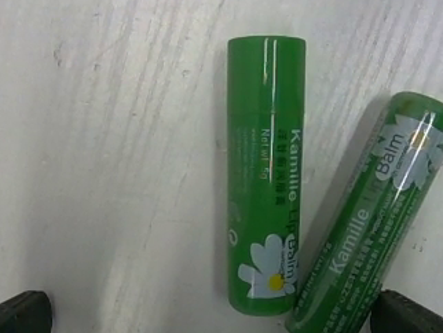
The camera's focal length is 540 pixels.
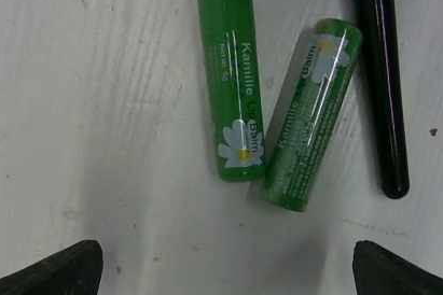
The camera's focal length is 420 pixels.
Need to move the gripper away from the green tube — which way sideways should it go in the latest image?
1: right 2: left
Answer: 2
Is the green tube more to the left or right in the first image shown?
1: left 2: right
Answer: 2
